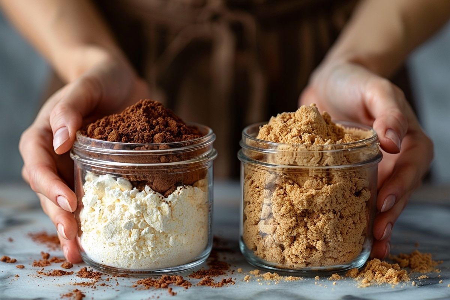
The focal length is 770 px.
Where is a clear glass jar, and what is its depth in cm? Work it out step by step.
Pixel: (308, 202)
Edges: (241, 251), (379, 151)
Apparent size = sqrt((379 - 241)**2 + (251 - 151)**2) = 170 px
Real size ~ 10.3 cm
Distance = focal length * real size / apparent size = 770 * 10.3 / 170 = 46.7 cm
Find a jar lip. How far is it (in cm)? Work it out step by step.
Pixel: (126, 146)
Edges: (72, 146), (214, 138)
Apparent size = sqrt((214 - 72)**2 + (146 - 138)**2) = 142 px
Real size ~ 8.6 cm
Distance = focal length * real size / apparent size = 770 * 8.6 / 142 = 46.6 cm
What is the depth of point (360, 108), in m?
0.553
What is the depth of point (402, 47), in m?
0.658
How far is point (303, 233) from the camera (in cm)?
45.7
